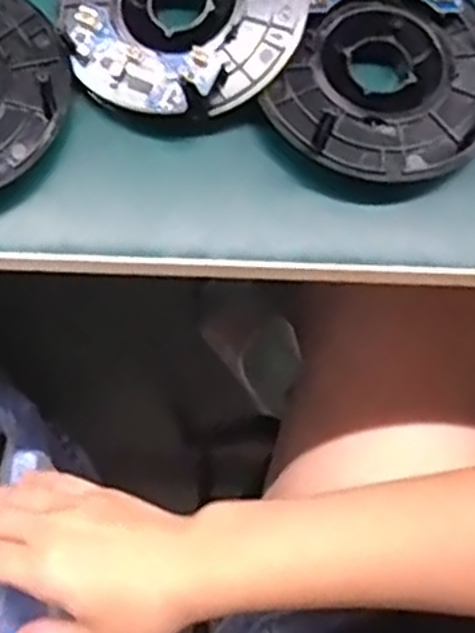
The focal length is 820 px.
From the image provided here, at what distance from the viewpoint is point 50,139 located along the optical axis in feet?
1.036

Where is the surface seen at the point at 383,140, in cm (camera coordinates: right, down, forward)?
(5.6, -6.9, 32.7)

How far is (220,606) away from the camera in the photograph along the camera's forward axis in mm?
358

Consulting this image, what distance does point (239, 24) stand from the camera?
32.5 cm

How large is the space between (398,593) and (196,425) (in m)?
0.731

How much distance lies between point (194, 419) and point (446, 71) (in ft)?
2.529

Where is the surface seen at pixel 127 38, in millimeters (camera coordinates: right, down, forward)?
(-45, -114, 327)

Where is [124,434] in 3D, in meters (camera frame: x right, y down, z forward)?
(-0.146, 0.151, 1.049)

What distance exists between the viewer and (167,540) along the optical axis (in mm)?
373

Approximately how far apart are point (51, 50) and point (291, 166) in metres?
0.108

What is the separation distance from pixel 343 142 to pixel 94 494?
0.210 metres

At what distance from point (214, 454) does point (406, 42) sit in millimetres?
647

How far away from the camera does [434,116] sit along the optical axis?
1.091ft

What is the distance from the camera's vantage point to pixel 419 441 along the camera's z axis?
43.5cm

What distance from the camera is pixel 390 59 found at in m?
0.348

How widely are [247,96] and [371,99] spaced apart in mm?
49

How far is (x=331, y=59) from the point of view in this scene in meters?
0.334

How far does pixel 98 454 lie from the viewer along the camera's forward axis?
1.042m
